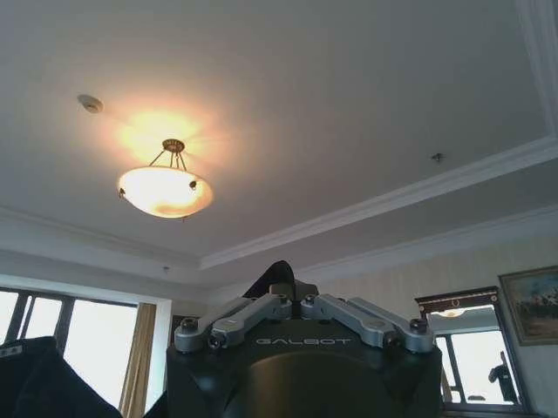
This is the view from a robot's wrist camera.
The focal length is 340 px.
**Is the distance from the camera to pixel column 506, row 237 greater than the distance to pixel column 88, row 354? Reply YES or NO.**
NO

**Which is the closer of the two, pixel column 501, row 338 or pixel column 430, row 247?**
pixel column 501, row 338

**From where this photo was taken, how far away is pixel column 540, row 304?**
8.9 feet

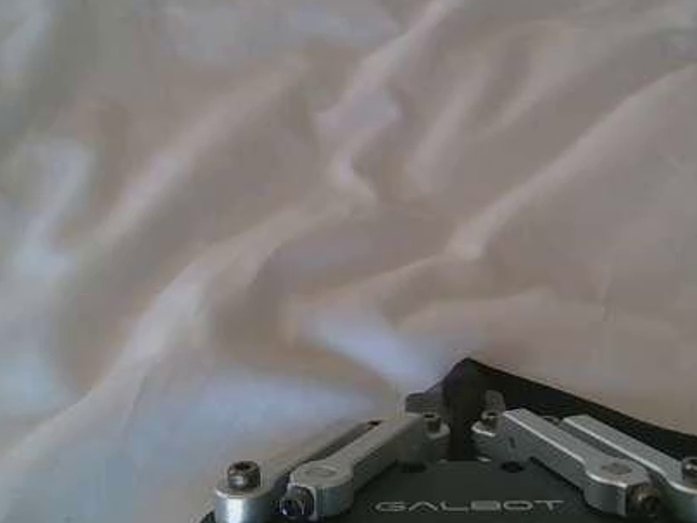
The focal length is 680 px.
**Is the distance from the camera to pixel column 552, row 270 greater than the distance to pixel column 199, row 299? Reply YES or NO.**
YES

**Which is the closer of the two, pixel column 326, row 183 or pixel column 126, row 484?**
pixel column 126, row 484

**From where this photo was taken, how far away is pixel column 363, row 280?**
0.8 feet

